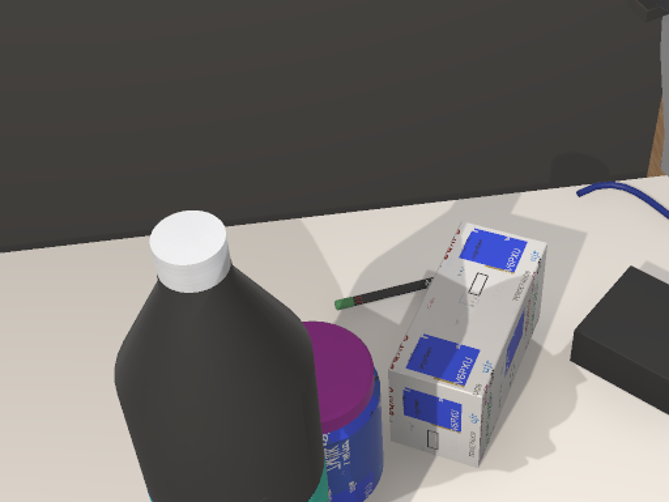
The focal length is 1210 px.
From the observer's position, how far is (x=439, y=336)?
2.418 ft

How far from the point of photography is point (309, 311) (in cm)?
85.7

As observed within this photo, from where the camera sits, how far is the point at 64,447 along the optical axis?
788 millimetres

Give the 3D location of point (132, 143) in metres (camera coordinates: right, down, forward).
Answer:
(-0.197, -0.105, 1.187)

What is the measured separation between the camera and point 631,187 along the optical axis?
91.8 centimetres

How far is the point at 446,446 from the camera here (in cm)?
75.5

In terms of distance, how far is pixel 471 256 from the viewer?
781 mm

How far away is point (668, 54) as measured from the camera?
0.488 metres

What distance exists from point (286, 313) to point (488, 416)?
253mm

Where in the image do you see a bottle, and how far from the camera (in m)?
(233, 455), 0.509 m

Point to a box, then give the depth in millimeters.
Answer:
(655,341), 778 millimeters

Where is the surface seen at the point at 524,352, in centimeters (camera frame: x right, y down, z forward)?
(12.9, 6.9, 81.7)

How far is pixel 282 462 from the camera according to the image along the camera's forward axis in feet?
1.738

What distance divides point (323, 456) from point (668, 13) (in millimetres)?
260
